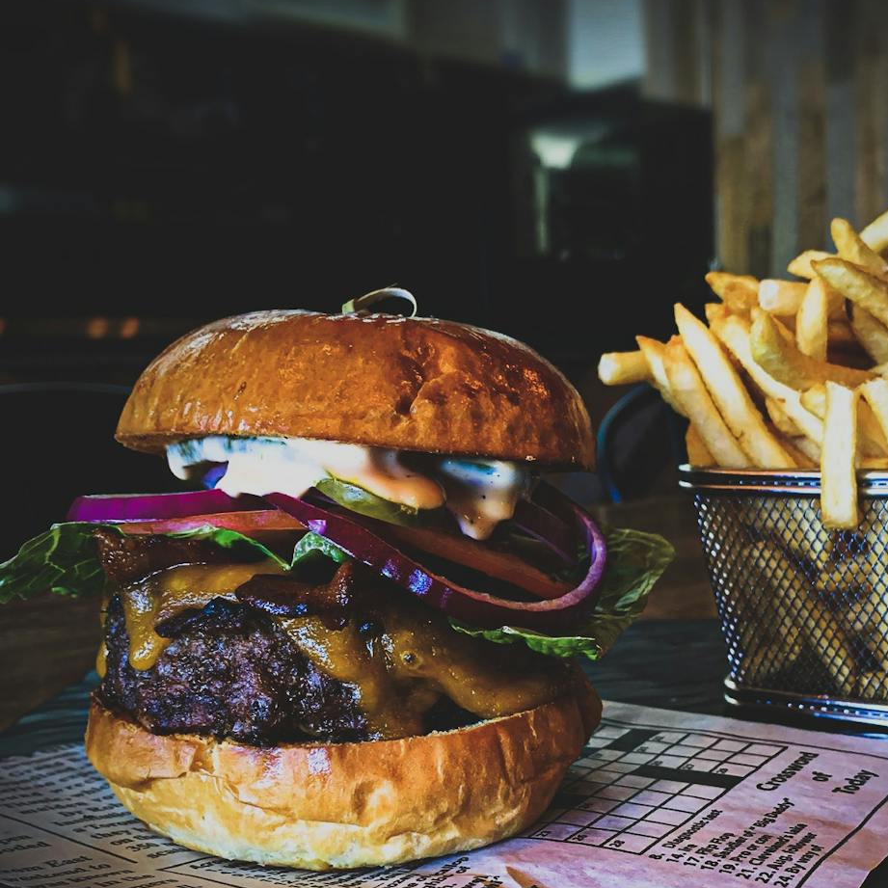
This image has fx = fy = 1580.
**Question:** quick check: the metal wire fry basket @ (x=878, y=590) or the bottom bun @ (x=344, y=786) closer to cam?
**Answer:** bottom bun

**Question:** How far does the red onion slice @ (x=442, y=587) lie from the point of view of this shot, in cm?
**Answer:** 34.6

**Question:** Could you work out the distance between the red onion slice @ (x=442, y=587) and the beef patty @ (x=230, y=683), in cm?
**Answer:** 5.2

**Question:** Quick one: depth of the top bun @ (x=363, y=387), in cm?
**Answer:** 34.4

